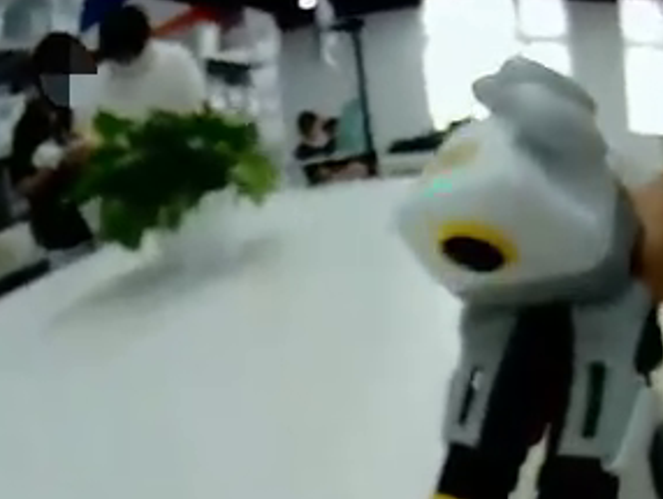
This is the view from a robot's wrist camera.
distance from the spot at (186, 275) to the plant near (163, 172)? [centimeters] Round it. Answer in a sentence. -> The direct distance between the spot at (186, 275) and the plant near (163, 172) works out to 18 cm.
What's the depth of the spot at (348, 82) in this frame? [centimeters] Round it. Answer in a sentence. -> In this image, the depth of the spot at (348, 82) is roughly 490 cm.
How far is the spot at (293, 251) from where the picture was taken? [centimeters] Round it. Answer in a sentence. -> The spot at (293, 251) lies at roughly 85 cm from the camera.
